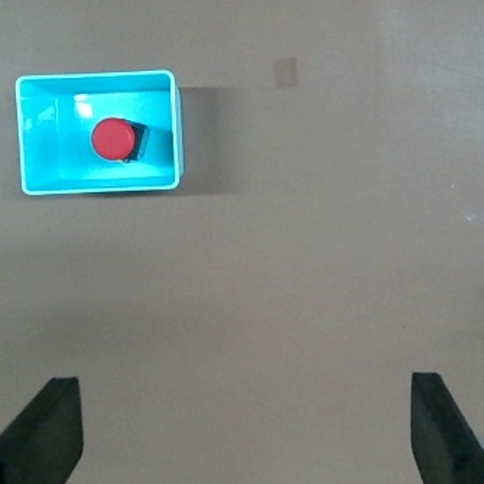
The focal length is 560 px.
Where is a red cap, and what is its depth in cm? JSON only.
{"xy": [114, 135], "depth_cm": 50.1}
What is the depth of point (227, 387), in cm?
59.3
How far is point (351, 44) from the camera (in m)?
0.579
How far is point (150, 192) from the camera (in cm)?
58.1
